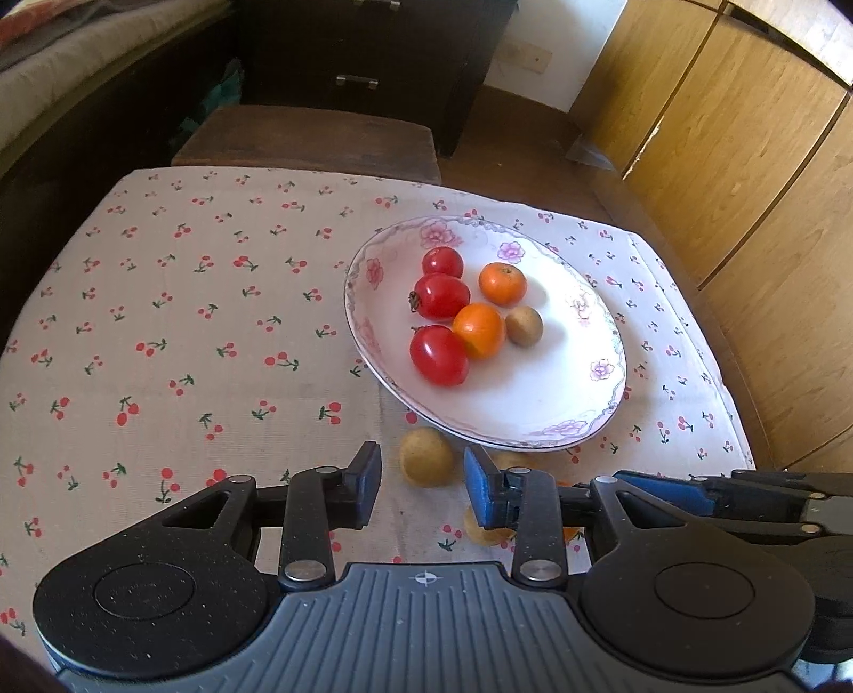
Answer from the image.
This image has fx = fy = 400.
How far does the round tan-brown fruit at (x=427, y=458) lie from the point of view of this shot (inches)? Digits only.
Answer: 7.3
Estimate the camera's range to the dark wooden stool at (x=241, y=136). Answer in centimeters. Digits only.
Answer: 34.2
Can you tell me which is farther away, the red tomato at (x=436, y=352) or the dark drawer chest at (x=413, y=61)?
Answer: dark drawer chest
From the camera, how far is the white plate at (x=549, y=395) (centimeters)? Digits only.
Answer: 24.2
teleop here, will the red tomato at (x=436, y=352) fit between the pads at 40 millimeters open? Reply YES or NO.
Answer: YES
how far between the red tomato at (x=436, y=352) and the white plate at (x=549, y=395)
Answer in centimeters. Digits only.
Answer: 8.1
